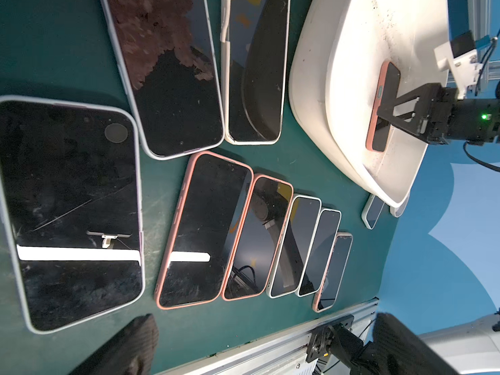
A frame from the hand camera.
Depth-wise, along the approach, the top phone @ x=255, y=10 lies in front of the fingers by 20cm.
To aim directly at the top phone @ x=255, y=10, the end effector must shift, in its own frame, up.
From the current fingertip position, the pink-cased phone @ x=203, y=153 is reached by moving 6cm to the left, 2cm up and 14cm forward.
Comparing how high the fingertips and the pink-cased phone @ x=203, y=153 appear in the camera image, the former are lower.
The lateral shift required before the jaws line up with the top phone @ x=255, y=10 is 1cm to the left.
